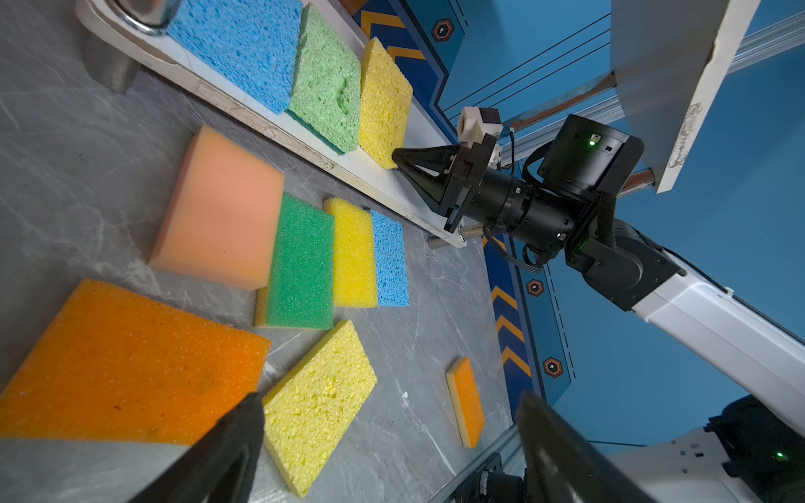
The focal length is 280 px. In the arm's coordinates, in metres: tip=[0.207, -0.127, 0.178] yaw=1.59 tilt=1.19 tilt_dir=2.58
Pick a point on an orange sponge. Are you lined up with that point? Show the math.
Orange sponge: pixel (132, 371)
Where the gripper would land, going straight down: (191, 400)
Error right in the picture ≈ -0.033 m
Error up in the picture ≈ 0.015 m
Picture right, in the arm's axes = (cos(yaw), sin(yaw)) = (cos(1.59), sin(1.59)) = (-0.019, 1.000)
Picture up, in the arm's axes = (-sin(yaw), cos(yaw)) = (-1.000, -0.019)
Move = error right · picture right + error up · picture up = -0.033 · (-0.019, 1.000) + 0.015 · (-1.000, -0.019) = (-0.014, -0.033) m
New position = tip + move = (0.207, -0.127) + (-0.014, -0.033) = (0.193, -0.160) m
Length of the move = √((-0.014)² + (-0.033)²) = 0.036 m
Lined up (within 0.02 m)? 0.036 ≥ 0.02, so no
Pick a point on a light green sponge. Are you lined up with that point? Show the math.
Light green sponge: pixel (325, 93)
Where the gripper would land, going straight down: (191, 400)
Error right in the picture ≈ 0.023 m
Error up in the picture ≈ 0.227 m
Picture right, in the arm's axes = (cos(yaw), sin(yaw)) = (cos(1.59), sin(1.59)) = (-0.019, 1.000)
Picture up, in the arm's axes = (-sin(yaw), cos(yaw)) = (-1.000, -0.019)
Move = error right · picture right + error up · picture up = 0.023 · (-0.019, 1.000) + 0.227 · (-1.000, -0.019) = (-0.227, 0.019) m
New position = tip + move = (0.207, -0.127) + (-0.227, 0.019) = (-0.020, -0.108) m
Length of the move = √((-0.227)² + 0.019²) = 0.228 m
Lined up (within 0.02 m)? 0.228 ≥ 0.02, so no
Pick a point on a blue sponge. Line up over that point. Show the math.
Blue sponge: pixel (241, 35)
Where the gripper would land, going straight down: (191, 400)
Error right in the picture ≈ -0.047 m, after correcting for the viewing angle (in raw pixels, the point is right of the landing spot)
Error up in the picture ≈ 0.213 m
Picture right, in the arm's axes = (cos(yaw), sin(yaw)) = (cos(1.59), sin(1.59)) = (-0.019, 1.000)
Picture up, in the arm's axes = (-sin(yaw), cos(yaw)) = (-1.000, -0.019)
Move = error right · picture right + error up · picture up = -0.047 · (-0.019, 1.000) + 0.213 · (-1.000, -0.019) = (-0.212, -0.051) m
New position = tip + move = (0.207, -0.127) + (-0.212, -0.051) = (-0.005, -0.178) m
Length of the move = √((-0.212)² + (-0.051)²) = 0.218 m
Lined up before the move (within 0.02 m)? 0.218 ≥ 0.02, so no
